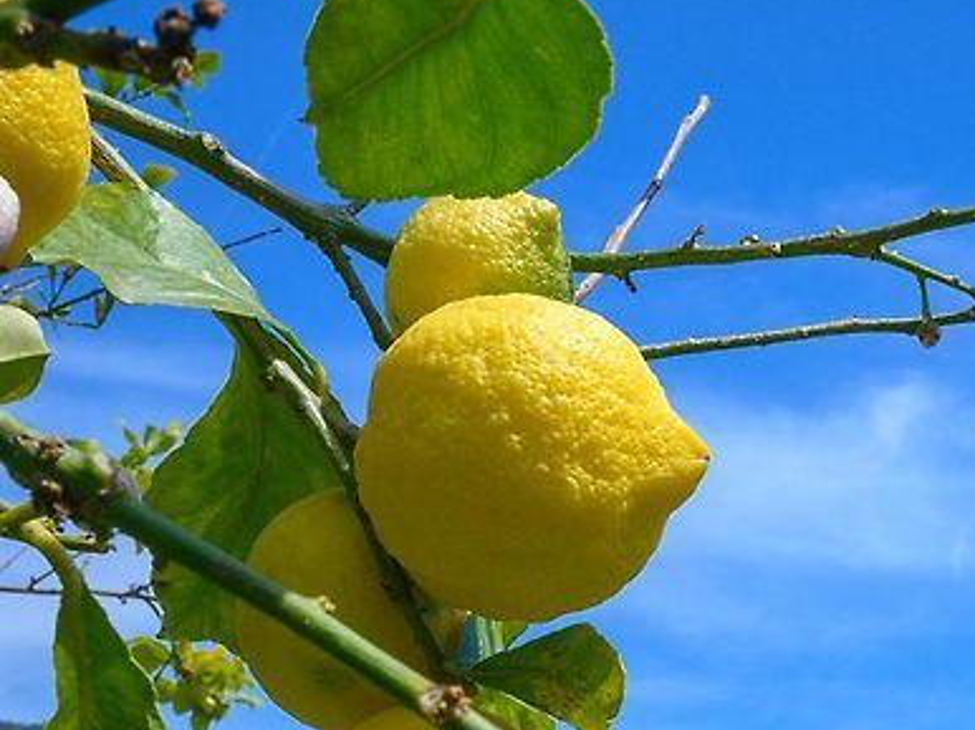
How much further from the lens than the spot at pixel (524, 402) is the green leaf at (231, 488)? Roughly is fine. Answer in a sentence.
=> The additional distance from the camera to the green leaf at (231, 488), beyond the spot at pixel (524, 402), is 158mm.
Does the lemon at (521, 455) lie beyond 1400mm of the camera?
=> No
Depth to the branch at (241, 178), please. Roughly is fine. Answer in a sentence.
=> In camera coordinates, the branch at (241, 178) has a depth of 755mm.
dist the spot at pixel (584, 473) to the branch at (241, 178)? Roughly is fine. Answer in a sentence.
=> The spot at pixel (584, 473) and the branch at (241, 178) are 187mm apart.
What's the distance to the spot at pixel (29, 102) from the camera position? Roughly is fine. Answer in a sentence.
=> The estimated depth of the spot at pixel (29, 102) from the camera is 634mm.
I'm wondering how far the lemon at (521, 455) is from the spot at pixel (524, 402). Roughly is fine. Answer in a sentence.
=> The spot at pixel (524, 402) and the lemon at (521, 455) are 13mm apart.
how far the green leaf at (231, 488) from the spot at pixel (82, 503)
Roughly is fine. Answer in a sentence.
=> The vector from the green leaf at (231, 488) to the spot at pixel (82, 503) has a length of 217mm.
